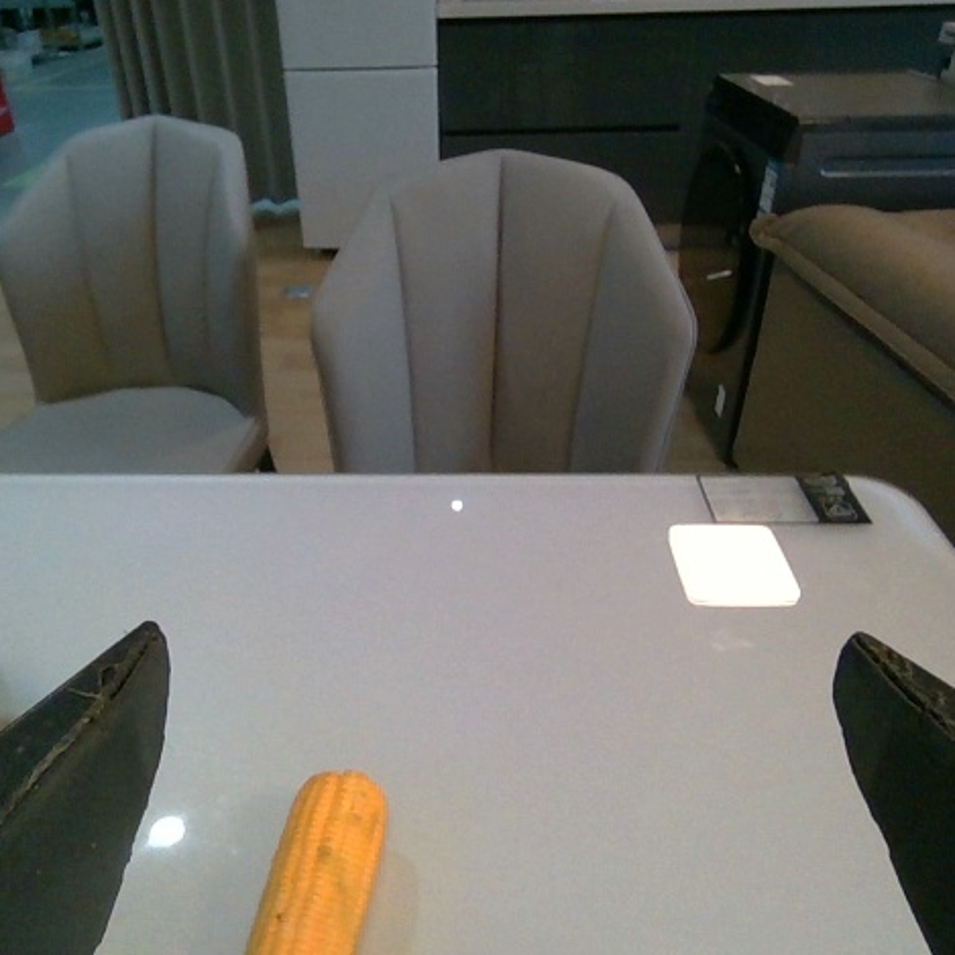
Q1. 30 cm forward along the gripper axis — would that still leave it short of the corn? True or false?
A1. false

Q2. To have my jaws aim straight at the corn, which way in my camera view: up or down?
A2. down

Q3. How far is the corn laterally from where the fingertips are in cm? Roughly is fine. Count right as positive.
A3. -6

